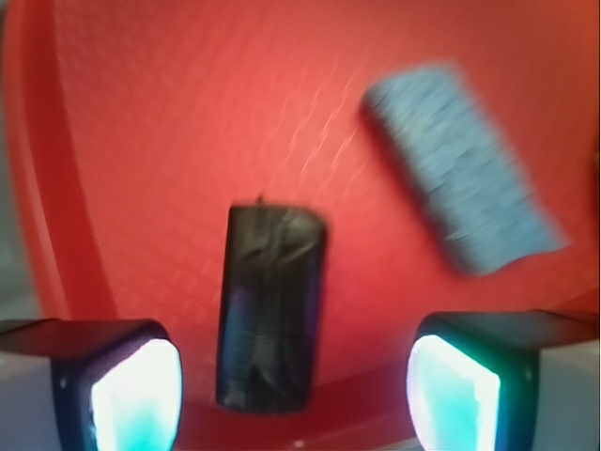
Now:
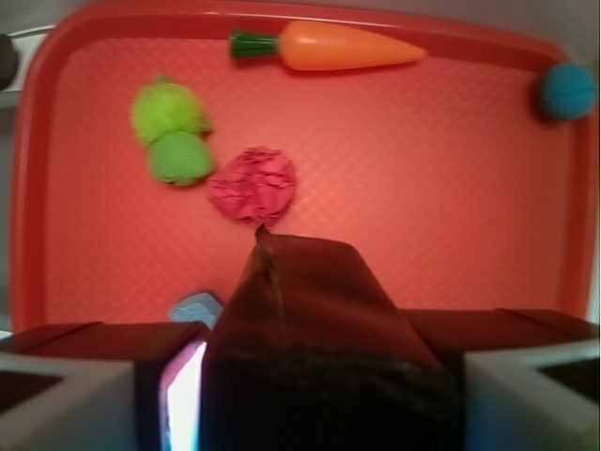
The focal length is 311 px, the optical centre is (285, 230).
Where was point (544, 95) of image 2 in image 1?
out of view
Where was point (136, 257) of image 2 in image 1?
[249, 54]
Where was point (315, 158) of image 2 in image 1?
out of view
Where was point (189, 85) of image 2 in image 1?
out of view
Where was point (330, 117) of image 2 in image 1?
out of view
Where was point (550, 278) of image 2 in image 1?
out of view
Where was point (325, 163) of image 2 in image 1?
out of view
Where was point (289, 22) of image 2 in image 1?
out of view
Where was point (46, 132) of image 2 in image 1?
out of view
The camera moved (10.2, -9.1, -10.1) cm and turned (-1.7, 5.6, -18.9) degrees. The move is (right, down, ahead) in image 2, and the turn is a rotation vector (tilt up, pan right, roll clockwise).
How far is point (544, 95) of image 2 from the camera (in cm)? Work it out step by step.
Match in image 1: out of view, so can't triangulate
Depth by eye ≈ 20.2 cm
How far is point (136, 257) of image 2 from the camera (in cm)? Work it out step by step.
Match in image 1: (249, 54)
Lens distortion: small
With the camera's turn undone = (249, 54) rotated by (1.7, -5.6, 18.9) degrees = (280, 33)
Shift in y = 33 - 257 = -224 px
Pixels from centre = 33 - 230 = -197 px
Depth = (focal length × move down - pixels from centre × move ahead) / shift = (311 × (-9.1) - (-197) × (-10.1)) / (-224) = (-2830.1 - 1989.7) / (-224) = -4819.8 / (-224) = 21.5 cm
